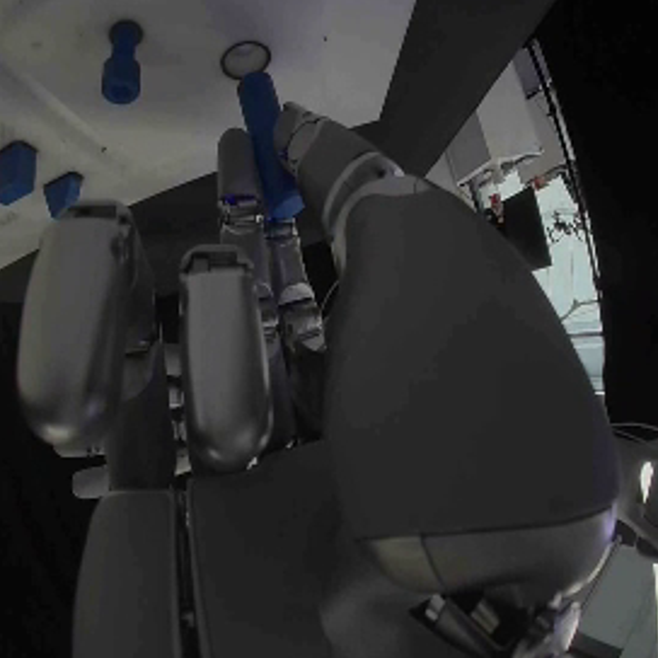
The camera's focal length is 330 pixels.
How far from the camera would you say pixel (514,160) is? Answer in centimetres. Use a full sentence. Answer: The distance between the lens and pixel (514,160) is 144.4 centimetres.
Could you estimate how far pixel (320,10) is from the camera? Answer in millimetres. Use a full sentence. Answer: The camera sees pixel (320,10) at a depth of 107 millimetres.
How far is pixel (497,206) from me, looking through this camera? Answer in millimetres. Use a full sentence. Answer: Pixel (497,206) lies at roughly 1560 millimetres from the camera.
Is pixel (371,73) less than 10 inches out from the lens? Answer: yes
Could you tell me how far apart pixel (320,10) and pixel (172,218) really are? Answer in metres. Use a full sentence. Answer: The straight-line distance between pixel (320,10) and pixel (172,218) is 0.233 metres.
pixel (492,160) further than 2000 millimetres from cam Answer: no
